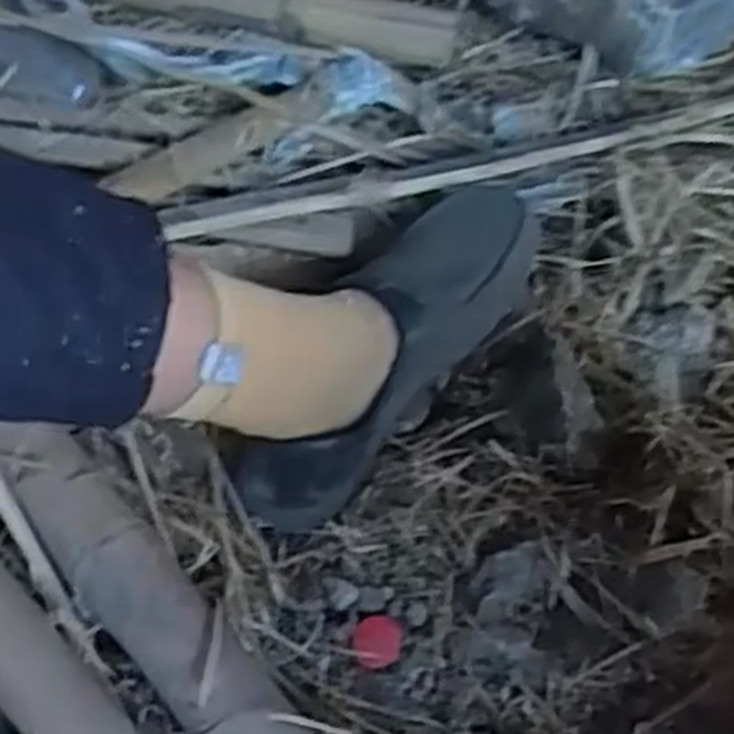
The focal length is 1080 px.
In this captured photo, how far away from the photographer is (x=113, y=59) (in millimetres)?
857

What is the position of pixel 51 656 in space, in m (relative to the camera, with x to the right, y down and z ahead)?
(-0.167, 0.154, 0.560)

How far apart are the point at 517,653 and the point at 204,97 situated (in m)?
0.473

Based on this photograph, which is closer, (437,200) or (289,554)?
(289,554)

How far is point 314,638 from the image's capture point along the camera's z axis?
63.1 centimetres

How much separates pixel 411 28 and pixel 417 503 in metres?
0.406

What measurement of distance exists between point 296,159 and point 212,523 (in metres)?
0.295

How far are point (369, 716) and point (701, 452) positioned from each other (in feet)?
0.893

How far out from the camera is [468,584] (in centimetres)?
64.0

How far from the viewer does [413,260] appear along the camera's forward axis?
0.698 meters

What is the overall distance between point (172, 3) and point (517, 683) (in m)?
0.600

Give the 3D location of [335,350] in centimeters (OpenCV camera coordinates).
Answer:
(-1.9, -0.9, 62.3)

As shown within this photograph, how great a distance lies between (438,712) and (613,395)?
0.824ft

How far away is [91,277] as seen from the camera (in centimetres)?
50.4

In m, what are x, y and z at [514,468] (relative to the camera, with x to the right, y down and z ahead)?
(0.094, 0.066, 0.691)

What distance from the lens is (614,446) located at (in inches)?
27.72

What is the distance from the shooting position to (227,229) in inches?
28.27

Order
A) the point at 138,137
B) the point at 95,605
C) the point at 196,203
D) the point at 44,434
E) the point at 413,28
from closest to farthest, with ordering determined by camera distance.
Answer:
the point at 95,605 < the point at 44,434 < the point at 196,203 < the point at 138,137 < the point at 413,28

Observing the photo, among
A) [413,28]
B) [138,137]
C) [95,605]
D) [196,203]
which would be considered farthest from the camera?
[413,28]

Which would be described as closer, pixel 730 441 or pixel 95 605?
pixel 95 605

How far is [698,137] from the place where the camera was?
78.5 centimetres

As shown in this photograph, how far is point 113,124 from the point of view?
78.6 cm

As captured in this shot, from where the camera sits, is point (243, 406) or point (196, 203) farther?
point (196, 203)
